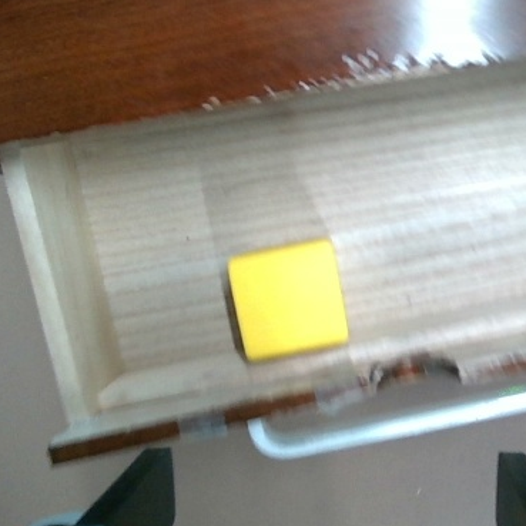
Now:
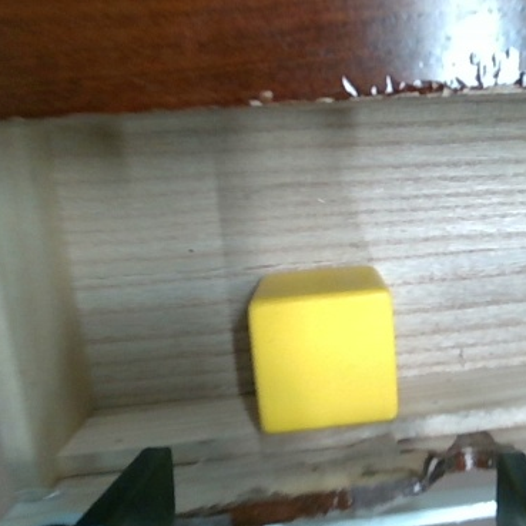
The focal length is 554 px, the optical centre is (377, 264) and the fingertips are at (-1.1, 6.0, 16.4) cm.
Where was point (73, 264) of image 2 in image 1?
[101, 257]
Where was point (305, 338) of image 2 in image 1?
[270, 284]
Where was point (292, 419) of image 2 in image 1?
[268, 347]
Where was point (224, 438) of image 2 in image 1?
[221, 371]
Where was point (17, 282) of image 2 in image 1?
[61, 261]
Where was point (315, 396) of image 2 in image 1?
[283, 328]
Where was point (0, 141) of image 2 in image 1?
[43, 164]
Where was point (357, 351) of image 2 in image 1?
[311, 290]
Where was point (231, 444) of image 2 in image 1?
[226, 374]
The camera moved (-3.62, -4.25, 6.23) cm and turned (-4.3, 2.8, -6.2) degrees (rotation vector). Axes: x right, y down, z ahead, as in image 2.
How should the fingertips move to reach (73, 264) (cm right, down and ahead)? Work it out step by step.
In image 1: (101, 257)
Lens distortion: small
Without the rotation = (101, 257) rotated by (4.3, -2.8, 6.2) degrees = (69, 182)
Shift in y = 182 - 264 = -82 px
Pixels from centre = 182 - 264 = -82 px
Depth = (focal length * move down - pixels from centre * move ahead) / shift = (554 * (-4.25) - (-82) * 6.23) / (-82) = (-2354.5 - (-510.86)) / (-82) = -1843.64 / (-82) = 22.5 cm
Right of the camera = (x - centre x) * depth / focal length = (73 - 377) * 22.5 / 554 = -12.3 cm
Down from the camera = (y - centre y) * depth / focal length = (264 - 264) * 22.5 / 554 = 0.0 cm
From the fingertips = (right, down, depth) - fingertips = (-12.3, 0.0, 22.5) - (-1.1, 6.0, 16.4) = (-11.2, -6.0, 6.1) cm
Would the fingertips close on that exact spot? no
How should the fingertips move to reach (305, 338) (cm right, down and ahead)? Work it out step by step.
In image 1: (270, 284)
Lens distortion: small
Without the rotation = (270, 284) rotated by (4.3, -2.8, 6.2) degrees = (242, 229)
Shift in y = 229 - 338 = -109 px
Pixels from centre = 229 - 264 = -35 px
Depth = (focal length * move down - pixels from centre * move ahead) / shift = (554 * (-4.25) - (-35) * 6.23) / (-109) = (-2354.5 - (-218.05)) / (-109) = -2136.45 / (-109) = 19.6 cm
Right of the camera = (x - centre x) * depth / focal length = (305 - 377) * 19.6 / 554 = -2.5 cm
Down from the camera = (y - centre y) * depth / focal length = (338 - 264) * 19.6 / 554 = 2.6 cm
From the fingertips = (right, down, depth) - fingertips = (-2.5, 2.6, 19.6) - (-1.1, 6.0, 16.4) = (-1.4, -3.4, 3.2) cm
Would the fingertips close on that exact spot? no
